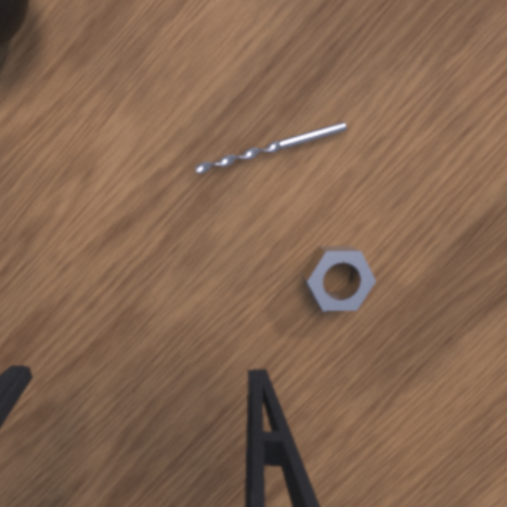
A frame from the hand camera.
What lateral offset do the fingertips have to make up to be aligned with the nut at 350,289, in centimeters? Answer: 7.5 centimeters right
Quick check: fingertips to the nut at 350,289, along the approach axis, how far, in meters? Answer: 0.064 meters
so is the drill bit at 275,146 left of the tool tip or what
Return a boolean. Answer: false
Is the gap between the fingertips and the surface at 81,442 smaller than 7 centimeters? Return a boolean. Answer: false
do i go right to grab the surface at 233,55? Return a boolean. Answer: true
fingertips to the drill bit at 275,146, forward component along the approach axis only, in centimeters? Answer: 8.3 centimeters
